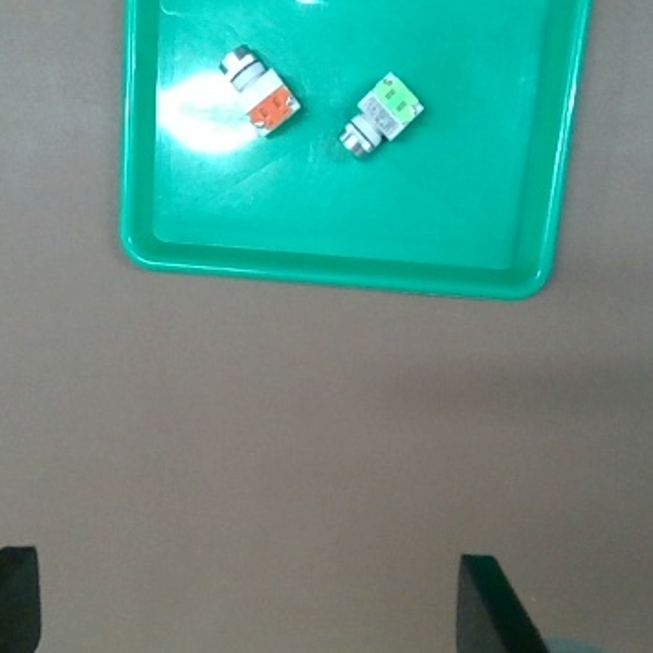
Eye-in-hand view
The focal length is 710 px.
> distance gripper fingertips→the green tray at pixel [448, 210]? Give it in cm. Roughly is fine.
That's about 45 centimeters.
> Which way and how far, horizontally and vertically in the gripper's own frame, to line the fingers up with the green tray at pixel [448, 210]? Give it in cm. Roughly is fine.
Move 13 centimeters right and 12 centimeters up.
